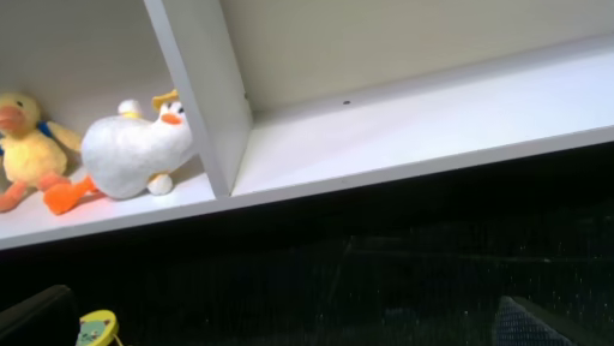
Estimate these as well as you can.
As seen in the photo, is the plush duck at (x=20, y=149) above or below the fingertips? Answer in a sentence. The plush duck at (x=20, y=149) appears above the fingertips in the photo.
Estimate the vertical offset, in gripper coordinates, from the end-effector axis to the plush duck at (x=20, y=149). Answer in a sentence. The gripper's vertical error to the plush duck at (x=20, y=149), expressed in its own frame, is 4.1 inches down.
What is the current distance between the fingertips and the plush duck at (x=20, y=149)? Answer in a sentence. The distance from the fingertips to the plush duck at (x=20, y=149) is 17.0 inches.
